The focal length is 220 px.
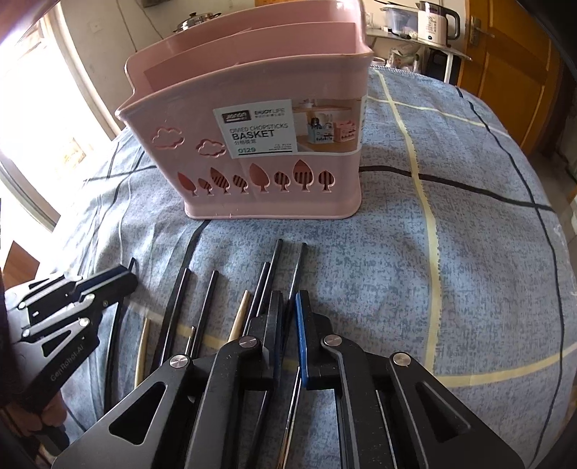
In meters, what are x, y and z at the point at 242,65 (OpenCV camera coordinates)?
(-0.019, -0.074, 0.069)

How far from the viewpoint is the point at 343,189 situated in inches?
5.42

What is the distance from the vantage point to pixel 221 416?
44mm

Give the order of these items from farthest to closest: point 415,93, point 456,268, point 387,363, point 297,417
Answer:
point 415,93
point 456,268
point 297,417
point 387,363

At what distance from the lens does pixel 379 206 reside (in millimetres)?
151

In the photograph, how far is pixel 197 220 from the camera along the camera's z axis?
172 mm

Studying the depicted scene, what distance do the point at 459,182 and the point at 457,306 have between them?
11.5 centimetres

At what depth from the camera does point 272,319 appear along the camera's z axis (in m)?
0.093

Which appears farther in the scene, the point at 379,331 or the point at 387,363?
the point at 379,331

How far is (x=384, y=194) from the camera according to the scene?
0.155 meters

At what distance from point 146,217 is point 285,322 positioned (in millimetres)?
164

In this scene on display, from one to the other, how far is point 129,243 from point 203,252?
3.56 inches

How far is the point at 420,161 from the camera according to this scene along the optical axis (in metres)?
0.168

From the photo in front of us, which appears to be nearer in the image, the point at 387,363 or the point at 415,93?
the point at 387,363

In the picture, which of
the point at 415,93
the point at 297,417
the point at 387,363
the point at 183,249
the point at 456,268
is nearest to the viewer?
the point at 387,363

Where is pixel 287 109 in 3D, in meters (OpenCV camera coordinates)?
(0.000, -0.061, 0.090)

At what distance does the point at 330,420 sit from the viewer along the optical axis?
0.089 m

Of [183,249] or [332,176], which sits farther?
[183,249]

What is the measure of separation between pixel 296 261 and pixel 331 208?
0.144ft

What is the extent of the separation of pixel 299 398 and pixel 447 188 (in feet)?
0.625

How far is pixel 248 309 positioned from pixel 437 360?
0.390 feet

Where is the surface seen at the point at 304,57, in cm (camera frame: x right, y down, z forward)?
(0.7, -7.3, 6.5)

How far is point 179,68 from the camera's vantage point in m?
0.100
